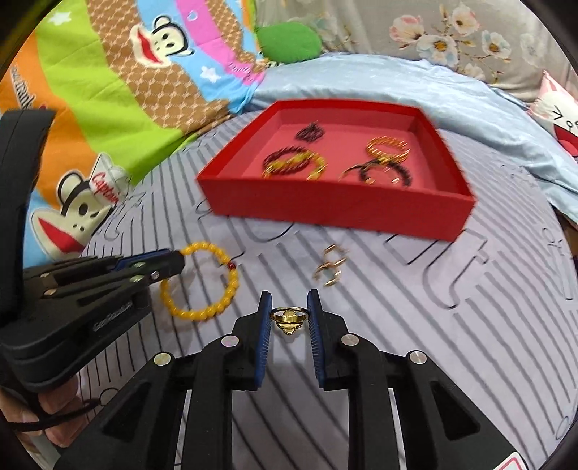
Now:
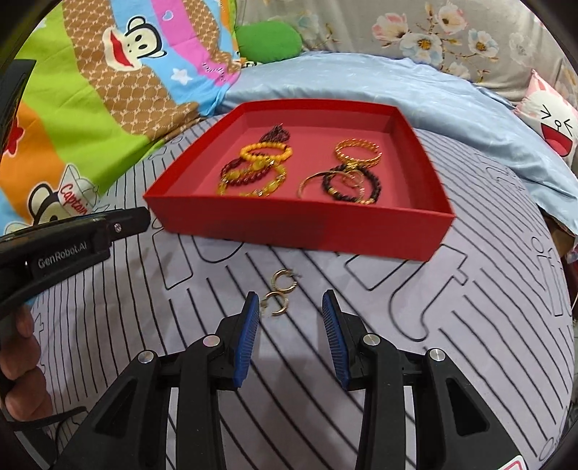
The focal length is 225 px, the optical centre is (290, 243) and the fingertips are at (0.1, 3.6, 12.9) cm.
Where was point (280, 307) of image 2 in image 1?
[333, 278]
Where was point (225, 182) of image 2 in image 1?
[270, 170]
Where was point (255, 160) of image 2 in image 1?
[295, 153]
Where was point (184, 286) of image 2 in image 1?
[237, 262]
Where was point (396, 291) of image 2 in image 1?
[429, 266]
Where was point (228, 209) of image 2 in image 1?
[278, 192]
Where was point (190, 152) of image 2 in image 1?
[235, 143]
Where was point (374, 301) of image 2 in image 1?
[412, 274]
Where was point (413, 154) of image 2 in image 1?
[436, 150]
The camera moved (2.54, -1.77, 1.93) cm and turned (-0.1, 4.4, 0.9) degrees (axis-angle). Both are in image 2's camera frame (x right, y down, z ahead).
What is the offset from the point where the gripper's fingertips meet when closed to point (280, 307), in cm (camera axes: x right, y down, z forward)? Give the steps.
Same point in image 1: (333, 278)
Lens distortion: small
With the camera's turn undone = (333, 278) rotated by (0.1, -4.4, -0.9) degrees = (316, 277)
Disparity in x = 316 − 280 = 36 px
Pixels from centre = 316 − 290 = 26 px
Depth = (focal length × move right − pixels from centre × move ahead) / disparity = (225 × 2.54 − 26 × 1.93) / 36 = (571.5 − 50.18) / 36 = 521.32 / 36 = 14.5 cm
Right of the camera ≈ -0.6 cm
Down from the camera ≈ 4.3 cm
From the fingertips = (right, down, depth) − fingertips = (-0.6, 4.3, 14.5) − (0.1, 3.6, 12.9) = (-0.7, 0.7, 1.6) cm
Would the fingertips close on that exact spot? maybe
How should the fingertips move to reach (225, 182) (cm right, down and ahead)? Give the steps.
Same point in image 1: (270, 170)
Lens distortion: too large to triangulate
Depth by eye ≈ 22.5 cm
Right of the camera ≈ -6.8 cm
Down from the camera ≈ -6.5 cm
From the fingertips = (right, down, depth) − fingertips = (-6.8, -6.5, 22.5) − (0.1, 3.6, 12.9) = (-6.9, -10.1, 9.6) cm
Would the fingertips close on that exact spot? no
